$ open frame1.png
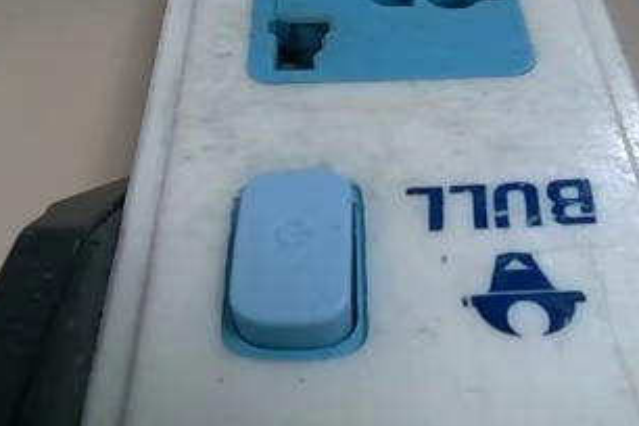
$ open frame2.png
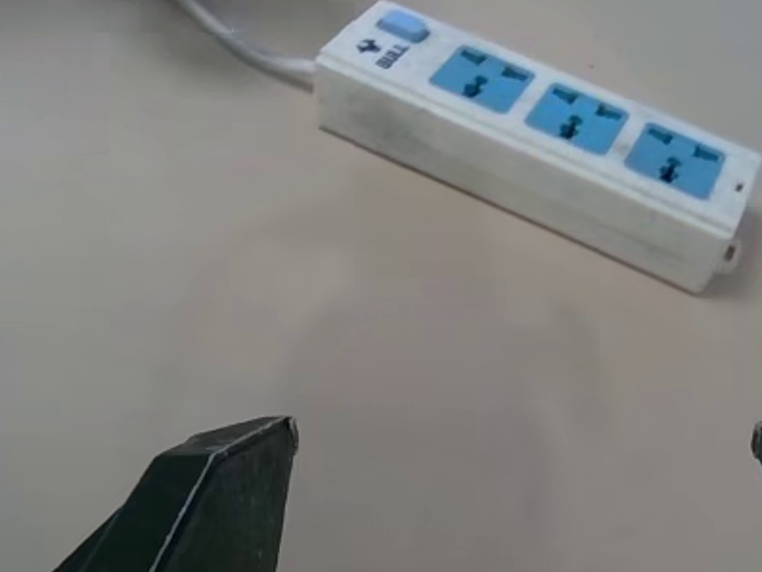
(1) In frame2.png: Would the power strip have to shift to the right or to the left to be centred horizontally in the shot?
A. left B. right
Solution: A. left
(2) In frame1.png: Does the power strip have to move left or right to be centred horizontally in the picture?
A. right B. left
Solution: B. left
